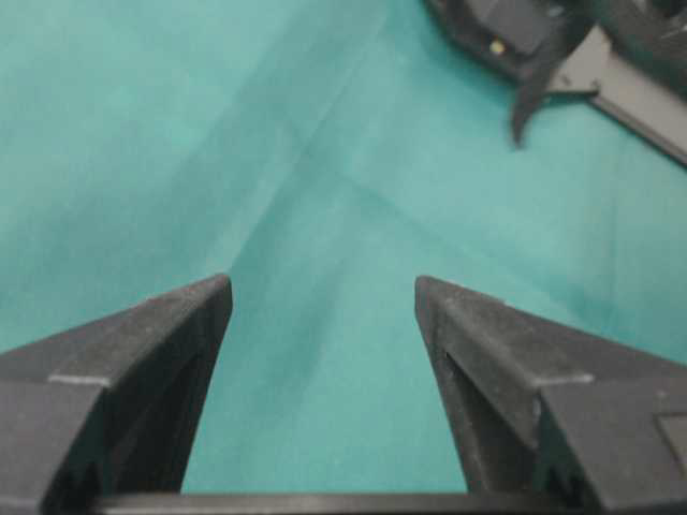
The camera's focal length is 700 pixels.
When the point at (454, 291) and the point at (537, 420) are compared by distance to the camera, the closer is the point at (537, 420).
Comparing the point at (158, 366) with the point at (311, 482), the nearer to the camera is the point at (158, 366).
In this image, the depth of the point at (456, 273) is roughly 18 inches.
The z-distance from the camera to the point at (121, 427) is 4 inches.
The picture puts the point at (522, 476) at a depth of 4 inches.
